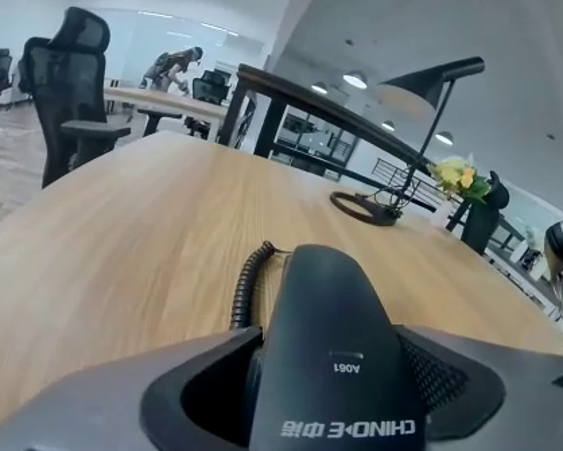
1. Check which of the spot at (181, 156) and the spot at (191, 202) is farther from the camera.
the spot at (181, 156)
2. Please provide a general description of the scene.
The photograph shows an office seen from a tilted viewpoint, with a dark telephone handset and its coiled cord close to the camera on a light wood-toned desk. A black desk lamp and yellow flowers are visible towards the right, and a black office chair stands to the left. In the background, a person is leaning over near another desk.
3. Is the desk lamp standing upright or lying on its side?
Standing upright
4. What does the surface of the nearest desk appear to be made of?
Light-coloured wood or wood-effect laminate
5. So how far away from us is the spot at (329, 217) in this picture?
37.1 cm
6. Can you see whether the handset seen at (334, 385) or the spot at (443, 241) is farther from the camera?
the spot at (443, 241)
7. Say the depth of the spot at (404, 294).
22.6 cm
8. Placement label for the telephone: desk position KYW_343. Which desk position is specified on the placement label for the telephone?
The label specifies desk position KYW_343.
